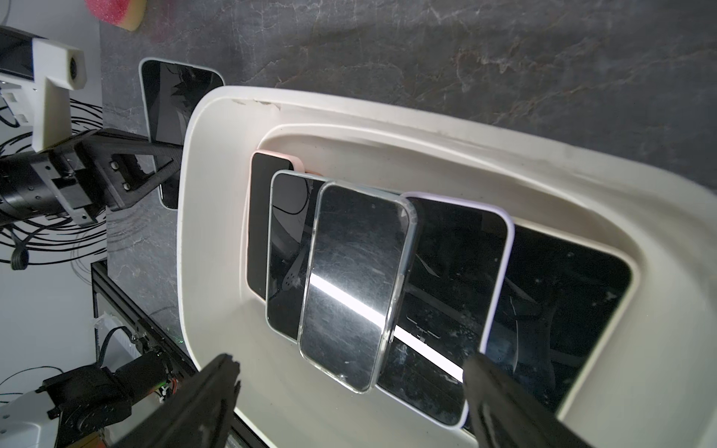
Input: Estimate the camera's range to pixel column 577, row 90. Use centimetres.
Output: Approximately 15.9 cm.
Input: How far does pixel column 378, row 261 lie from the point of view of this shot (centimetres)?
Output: 17.6 cm or so.
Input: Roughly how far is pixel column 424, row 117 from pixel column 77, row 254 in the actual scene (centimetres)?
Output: Best guess: 77.8 cm.
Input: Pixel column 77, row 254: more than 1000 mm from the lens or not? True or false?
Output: False.
